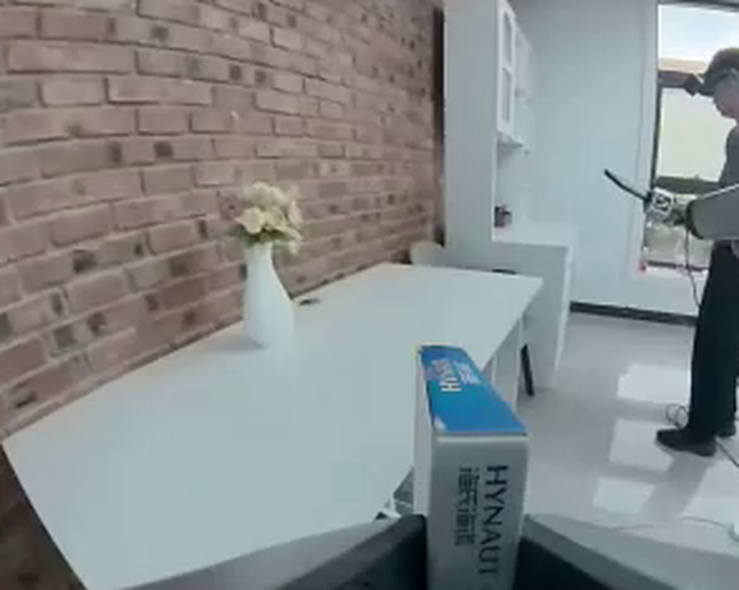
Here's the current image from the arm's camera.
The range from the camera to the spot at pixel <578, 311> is 2.62 m.
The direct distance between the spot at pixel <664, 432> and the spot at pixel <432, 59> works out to 1.94 m.
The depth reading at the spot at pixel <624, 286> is 2.42 m.
